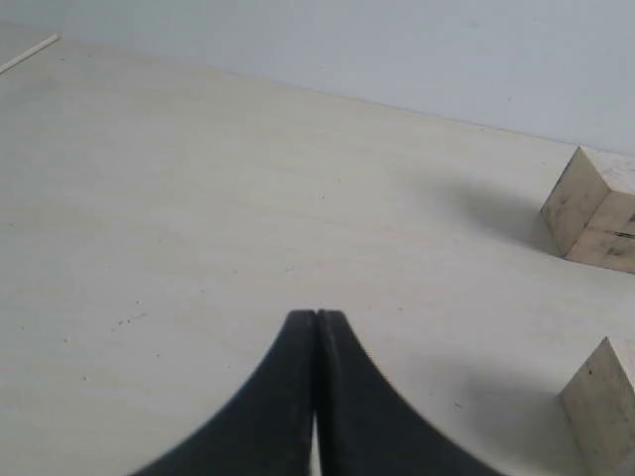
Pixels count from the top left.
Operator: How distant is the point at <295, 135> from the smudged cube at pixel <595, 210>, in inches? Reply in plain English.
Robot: The actual distance between the smudged cube at pixel <595, 210> and the point at <295, 135> is close to 12.1 inches.
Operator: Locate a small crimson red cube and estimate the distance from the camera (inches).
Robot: This photo doesn't show any small crimson red cube.
